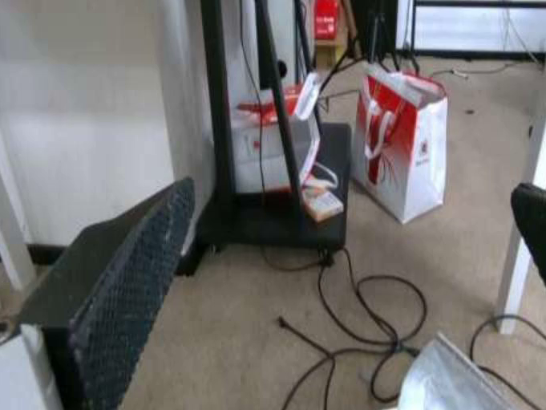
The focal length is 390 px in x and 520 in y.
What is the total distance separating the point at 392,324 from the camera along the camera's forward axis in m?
0.891

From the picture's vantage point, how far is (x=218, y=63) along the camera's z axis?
0.969 meters

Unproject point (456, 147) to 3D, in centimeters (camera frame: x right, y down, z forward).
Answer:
(76.9, -17.9, 154.1)

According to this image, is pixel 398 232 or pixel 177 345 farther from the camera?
pixel 398 232

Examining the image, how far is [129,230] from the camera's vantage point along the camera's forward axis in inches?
3.71

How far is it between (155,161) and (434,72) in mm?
1995

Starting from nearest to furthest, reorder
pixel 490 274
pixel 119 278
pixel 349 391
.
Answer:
pixel 119 278 → pixel 349 391 → pixel 490 274

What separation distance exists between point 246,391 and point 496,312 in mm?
568

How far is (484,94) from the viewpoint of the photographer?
2010 millimetres

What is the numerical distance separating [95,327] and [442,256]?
3.617 feet

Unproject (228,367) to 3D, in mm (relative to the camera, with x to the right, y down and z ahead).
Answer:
(-90, 256, 851)

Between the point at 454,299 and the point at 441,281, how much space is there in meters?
0.058

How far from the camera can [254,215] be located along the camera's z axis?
3.675 feet

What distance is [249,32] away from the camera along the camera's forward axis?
1336 millimetres

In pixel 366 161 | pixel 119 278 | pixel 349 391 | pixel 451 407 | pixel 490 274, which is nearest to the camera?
pixel 119 278

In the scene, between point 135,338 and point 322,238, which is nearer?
point 135,338

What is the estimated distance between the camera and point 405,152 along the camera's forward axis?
1.101m

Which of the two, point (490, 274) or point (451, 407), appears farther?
point (490, 274)

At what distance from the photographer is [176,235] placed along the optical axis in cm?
11.0

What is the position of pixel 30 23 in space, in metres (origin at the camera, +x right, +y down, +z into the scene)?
(-0.530, -0.300, 0.896)

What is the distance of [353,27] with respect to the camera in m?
2.498

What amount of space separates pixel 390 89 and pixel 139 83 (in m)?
0.699

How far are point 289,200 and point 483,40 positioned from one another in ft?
6.933
